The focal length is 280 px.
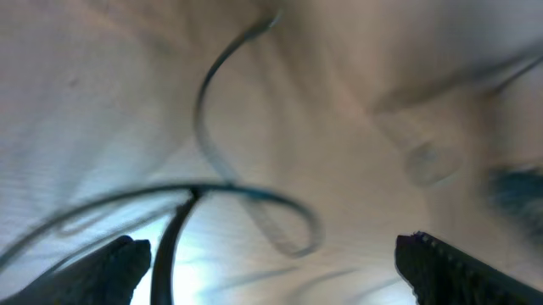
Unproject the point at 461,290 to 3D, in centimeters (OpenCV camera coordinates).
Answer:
(4.6, 3.4, 6.7)

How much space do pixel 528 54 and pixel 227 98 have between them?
1.636 feet

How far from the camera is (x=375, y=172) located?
0.343 m

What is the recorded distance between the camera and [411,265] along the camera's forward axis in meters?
0.088

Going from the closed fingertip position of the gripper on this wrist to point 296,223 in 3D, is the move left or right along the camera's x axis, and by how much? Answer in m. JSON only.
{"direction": "right", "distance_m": 0.026}

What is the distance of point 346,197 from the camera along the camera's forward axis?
330mm

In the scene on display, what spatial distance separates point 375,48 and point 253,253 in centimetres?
26.8

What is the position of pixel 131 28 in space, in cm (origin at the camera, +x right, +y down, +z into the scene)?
(-11.3, -10.0, 21.8)

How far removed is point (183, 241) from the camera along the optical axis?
259mm

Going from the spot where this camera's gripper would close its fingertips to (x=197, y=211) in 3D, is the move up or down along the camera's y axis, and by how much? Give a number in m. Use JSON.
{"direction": "down", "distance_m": 0.022}

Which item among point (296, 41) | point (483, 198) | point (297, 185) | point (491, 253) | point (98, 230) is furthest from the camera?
point (491, 253)

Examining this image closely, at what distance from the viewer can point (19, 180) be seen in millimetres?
203

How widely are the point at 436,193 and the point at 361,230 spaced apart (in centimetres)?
13.9

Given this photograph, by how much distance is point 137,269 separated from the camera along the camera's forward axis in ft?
0.304

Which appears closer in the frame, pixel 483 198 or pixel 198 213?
pixel 198 213

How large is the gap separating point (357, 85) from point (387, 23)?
83 millimetres

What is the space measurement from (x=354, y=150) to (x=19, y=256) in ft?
1.059

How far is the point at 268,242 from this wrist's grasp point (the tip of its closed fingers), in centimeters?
21.0

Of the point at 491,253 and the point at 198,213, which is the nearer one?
the point at 198,213

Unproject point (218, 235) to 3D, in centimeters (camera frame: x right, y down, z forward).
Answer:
(-5.5, 8.2, 27.2)

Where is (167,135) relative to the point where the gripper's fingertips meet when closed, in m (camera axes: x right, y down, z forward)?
(-0.092, -0.049, 0.145)

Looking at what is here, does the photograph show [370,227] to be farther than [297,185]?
Yes

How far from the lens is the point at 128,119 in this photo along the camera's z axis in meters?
0.226

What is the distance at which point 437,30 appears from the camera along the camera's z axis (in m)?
0.353

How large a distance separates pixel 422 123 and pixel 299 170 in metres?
0.191

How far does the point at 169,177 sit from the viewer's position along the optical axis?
0.246 metres

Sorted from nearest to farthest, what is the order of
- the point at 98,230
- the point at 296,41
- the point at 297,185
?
1. the point at 98,230
2. the point at 296,41
3. the point at 297,185
